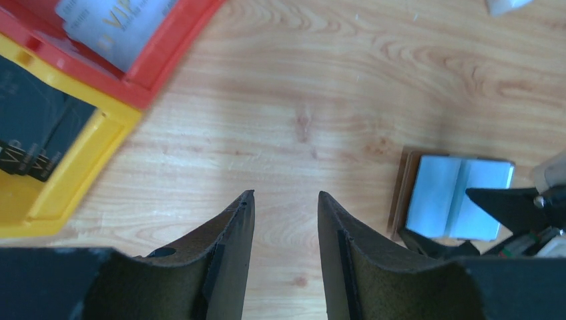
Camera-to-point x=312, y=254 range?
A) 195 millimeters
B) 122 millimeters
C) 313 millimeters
C)
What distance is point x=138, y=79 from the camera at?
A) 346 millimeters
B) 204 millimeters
B)
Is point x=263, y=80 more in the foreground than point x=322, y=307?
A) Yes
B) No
A)
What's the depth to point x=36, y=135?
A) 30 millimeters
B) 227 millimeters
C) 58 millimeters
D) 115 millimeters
B)
